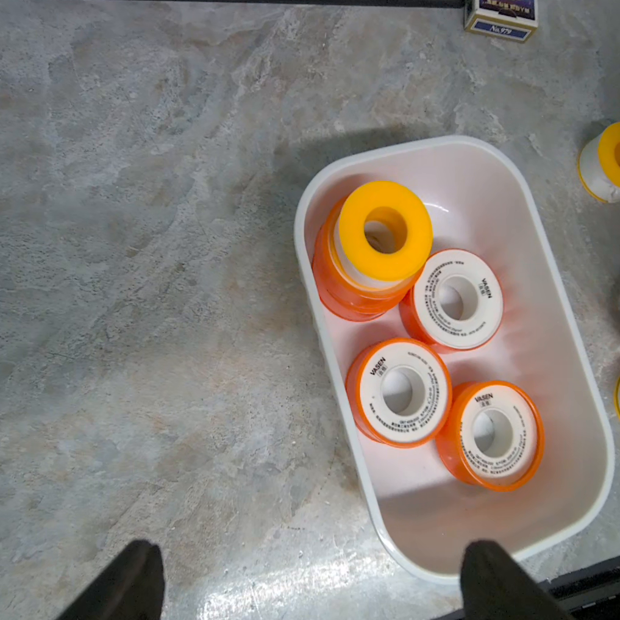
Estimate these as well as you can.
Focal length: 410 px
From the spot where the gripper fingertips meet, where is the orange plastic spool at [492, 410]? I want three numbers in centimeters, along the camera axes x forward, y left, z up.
(19.6, -12.7, -0.8)

